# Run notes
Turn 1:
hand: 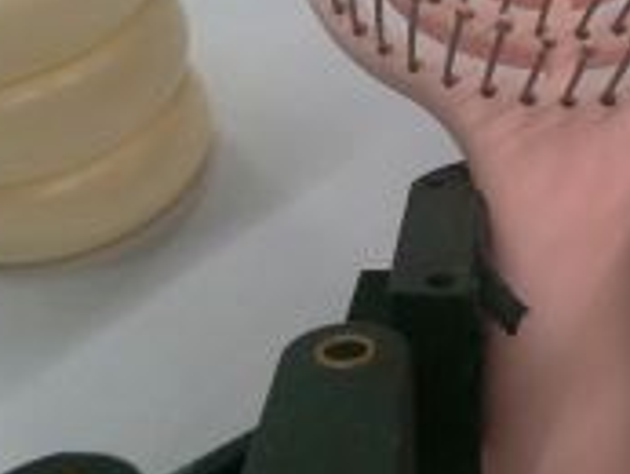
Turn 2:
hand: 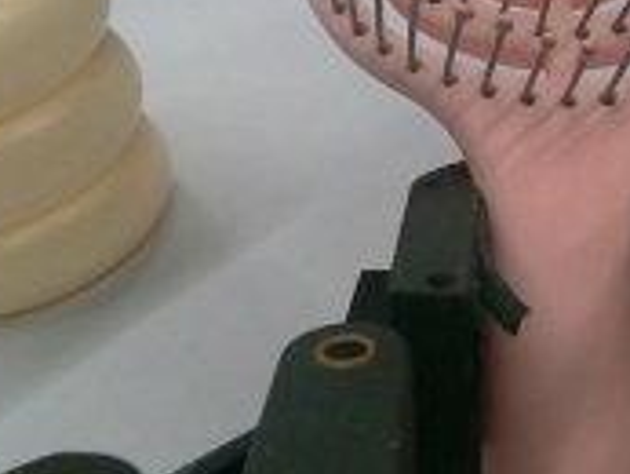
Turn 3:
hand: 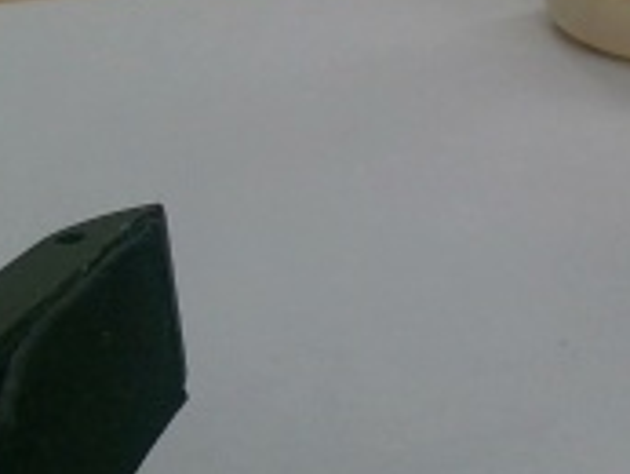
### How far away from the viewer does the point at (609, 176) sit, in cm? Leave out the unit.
26.2

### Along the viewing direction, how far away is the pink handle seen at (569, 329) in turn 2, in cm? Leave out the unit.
7.6

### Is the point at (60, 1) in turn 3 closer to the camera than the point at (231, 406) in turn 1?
no

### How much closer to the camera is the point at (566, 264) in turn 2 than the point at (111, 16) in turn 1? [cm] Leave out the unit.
15.0

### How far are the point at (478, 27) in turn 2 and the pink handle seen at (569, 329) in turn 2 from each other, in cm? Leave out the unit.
3.2

